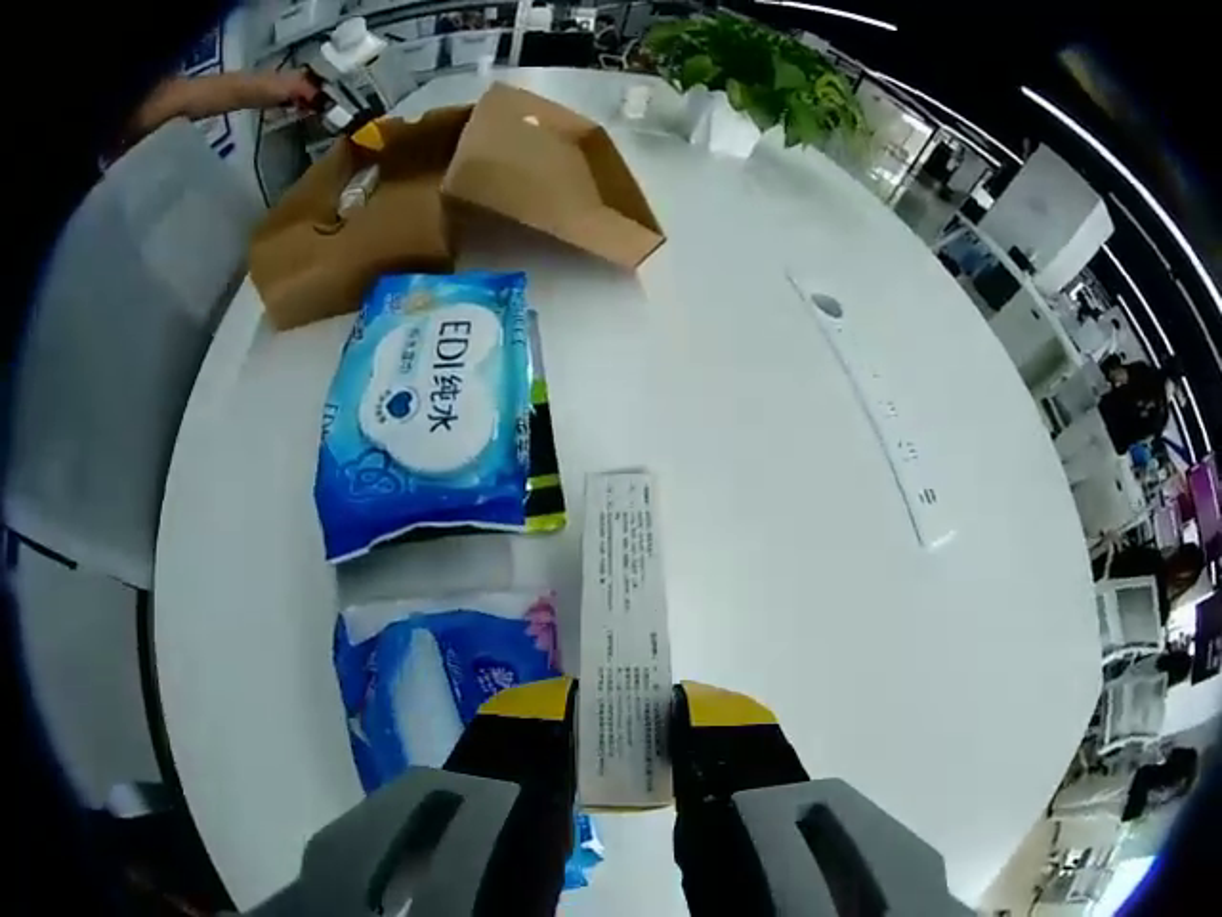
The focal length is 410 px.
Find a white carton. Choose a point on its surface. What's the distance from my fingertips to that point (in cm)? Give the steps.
Where the fingertips would meet: pixel (660, 656), depth ≈ 12.8 cm
White carton: pixel (625, 640), depth ≈ 11.4 cm
Ahead = object depth − fingertip depth = 11.4 − 12.8 = -1.4 cm
Right of the fingertips ≈ -1.2 cm
Down from the fingertips ≈ -1.1 cm
Total distance = √(ahead² + right² + down²) = √((-1.4)² + (-1.2)² + (-1.1)²) = 2.1 cm
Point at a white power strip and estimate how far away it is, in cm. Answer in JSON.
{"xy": [884, 405], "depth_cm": 30.1}
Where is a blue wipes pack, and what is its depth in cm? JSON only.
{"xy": [426, 411], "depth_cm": 17.5}
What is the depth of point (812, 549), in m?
0.228
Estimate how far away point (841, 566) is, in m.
0.228
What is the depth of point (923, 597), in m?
0.233
